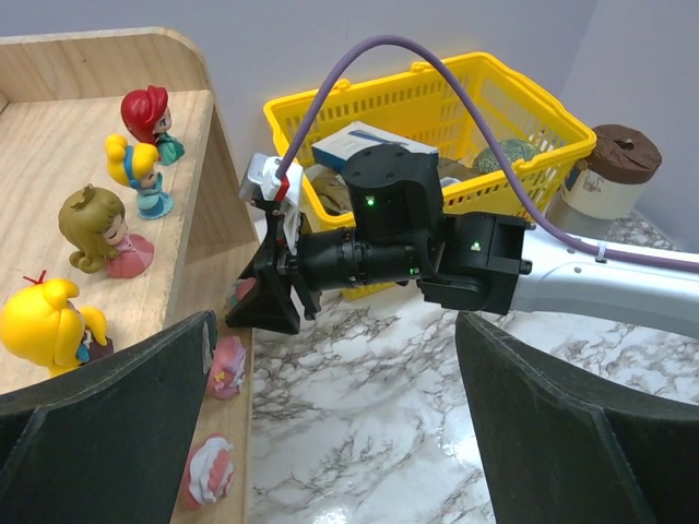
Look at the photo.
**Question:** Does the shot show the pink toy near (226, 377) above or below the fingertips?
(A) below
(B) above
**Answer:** (A) below

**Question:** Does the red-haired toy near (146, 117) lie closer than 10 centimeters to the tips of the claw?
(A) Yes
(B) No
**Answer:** (B) No

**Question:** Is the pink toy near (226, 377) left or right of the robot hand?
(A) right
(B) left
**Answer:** (B) left

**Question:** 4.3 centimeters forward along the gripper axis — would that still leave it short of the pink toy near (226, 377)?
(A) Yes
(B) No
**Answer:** (A) Yes

